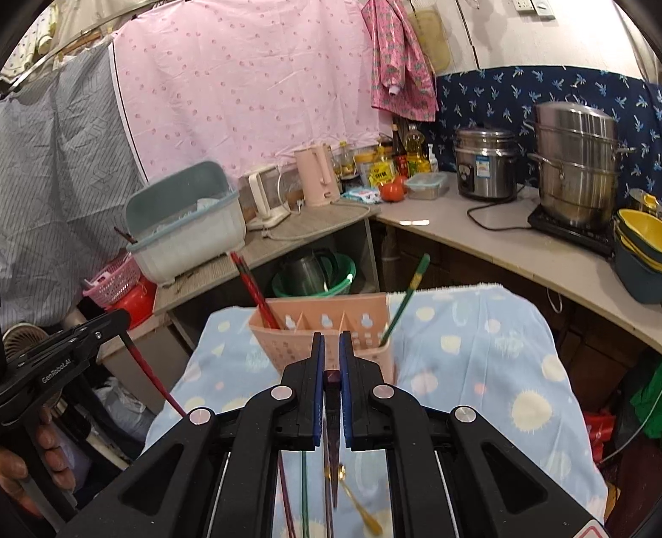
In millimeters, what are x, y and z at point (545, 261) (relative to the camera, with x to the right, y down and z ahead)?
(505, -23, 471)

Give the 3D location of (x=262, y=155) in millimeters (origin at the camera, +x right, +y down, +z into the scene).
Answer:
(-284, -472, 996)

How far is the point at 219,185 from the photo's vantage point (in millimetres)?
867

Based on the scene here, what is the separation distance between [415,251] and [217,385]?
821 millimetres

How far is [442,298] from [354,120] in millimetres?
1050

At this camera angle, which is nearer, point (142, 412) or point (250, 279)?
point (250, 279)

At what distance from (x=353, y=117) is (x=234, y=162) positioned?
0.63m

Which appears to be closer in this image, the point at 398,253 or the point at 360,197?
the point at 360,197

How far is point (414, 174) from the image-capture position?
3.498 feet

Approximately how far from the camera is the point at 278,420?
0.07m

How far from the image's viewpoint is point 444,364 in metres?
0.37

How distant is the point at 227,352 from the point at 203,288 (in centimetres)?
26.4

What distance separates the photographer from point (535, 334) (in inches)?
13.02

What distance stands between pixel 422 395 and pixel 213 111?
1091 mm

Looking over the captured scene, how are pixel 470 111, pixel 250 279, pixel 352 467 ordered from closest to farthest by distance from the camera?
pixel 352 467, pixel 250 279, pixel 470 111

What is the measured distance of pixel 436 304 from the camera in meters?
0.48

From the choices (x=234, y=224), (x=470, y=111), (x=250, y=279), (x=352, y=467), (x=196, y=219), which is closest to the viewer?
(x=352, y=467)

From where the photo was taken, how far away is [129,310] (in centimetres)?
72.2

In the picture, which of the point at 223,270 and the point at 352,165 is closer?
the point at 223,270

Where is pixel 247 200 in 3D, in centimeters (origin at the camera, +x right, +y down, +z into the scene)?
(-34.5, -28.5, 103.0)

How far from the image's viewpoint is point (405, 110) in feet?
3.63

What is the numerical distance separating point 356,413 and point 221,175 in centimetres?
93.1

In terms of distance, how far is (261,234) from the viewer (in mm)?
873
